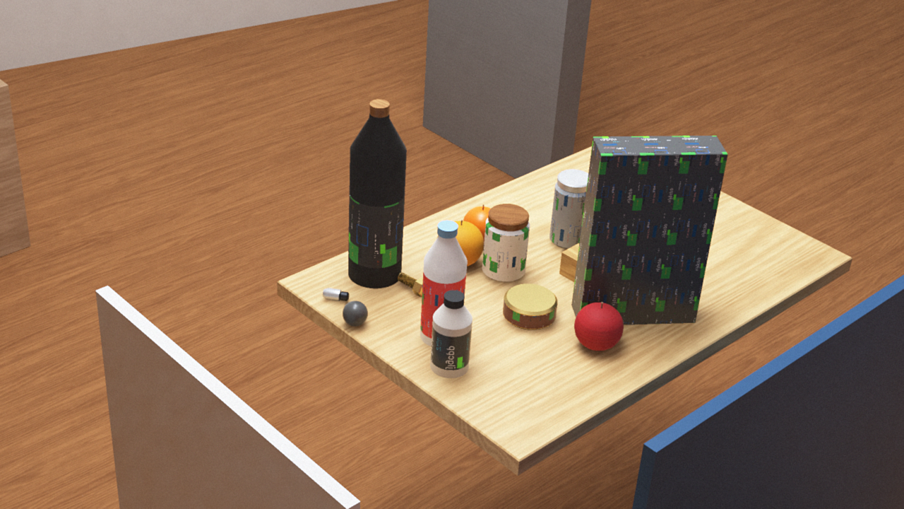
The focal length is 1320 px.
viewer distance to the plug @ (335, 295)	2.1 m
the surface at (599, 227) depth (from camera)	2.0 m
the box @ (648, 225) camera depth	2.0 m
